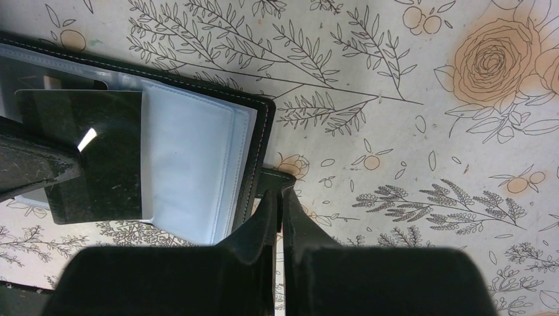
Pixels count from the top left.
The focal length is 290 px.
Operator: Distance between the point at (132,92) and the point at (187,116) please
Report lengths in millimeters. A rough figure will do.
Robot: 29
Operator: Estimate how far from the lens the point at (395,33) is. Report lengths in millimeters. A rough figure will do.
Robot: 137
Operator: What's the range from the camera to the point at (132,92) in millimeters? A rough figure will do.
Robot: 143
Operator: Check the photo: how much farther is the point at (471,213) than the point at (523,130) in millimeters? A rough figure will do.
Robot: 24
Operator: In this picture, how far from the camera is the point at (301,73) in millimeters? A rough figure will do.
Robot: 147
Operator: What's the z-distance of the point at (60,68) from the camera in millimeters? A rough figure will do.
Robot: 147
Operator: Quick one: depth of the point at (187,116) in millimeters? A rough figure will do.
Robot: 151
